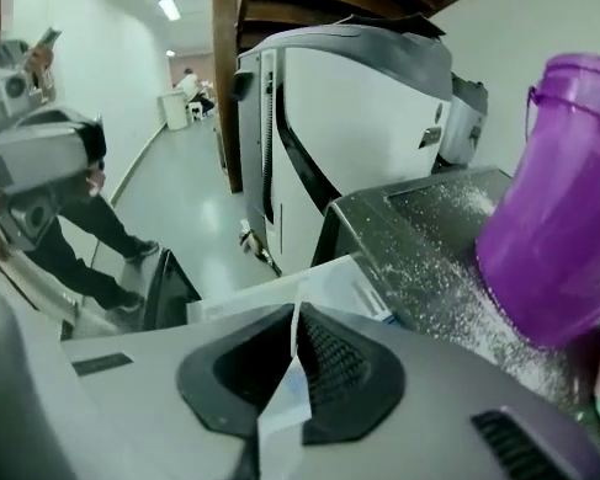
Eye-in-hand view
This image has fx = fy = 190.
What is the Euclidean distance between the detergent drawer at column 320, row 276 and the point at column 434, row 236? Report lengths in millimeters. 109 mm.
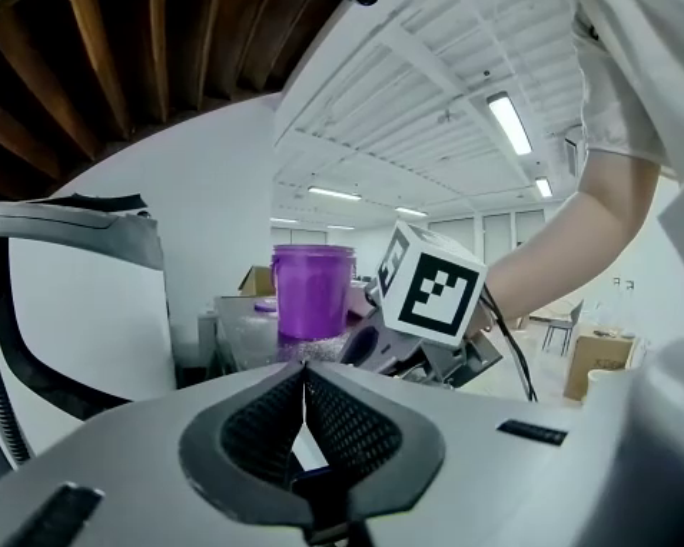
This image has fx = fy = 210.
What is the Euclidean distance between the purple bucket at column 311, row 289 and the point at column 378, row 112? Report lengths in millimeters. 2548 mm.
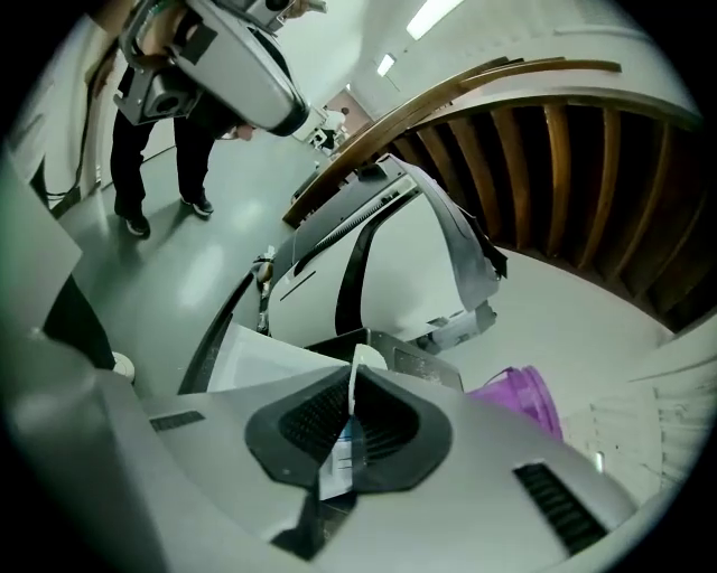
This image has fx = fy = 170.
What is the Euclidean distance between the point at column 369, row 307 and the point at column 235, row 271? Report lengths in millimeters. 863 mm.
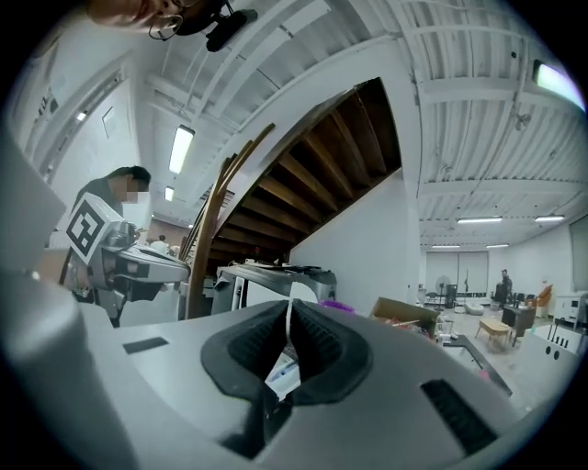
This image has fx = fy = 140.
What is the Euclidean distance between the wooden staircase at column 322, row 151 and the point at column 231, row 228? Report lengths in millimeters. 1348 mm.
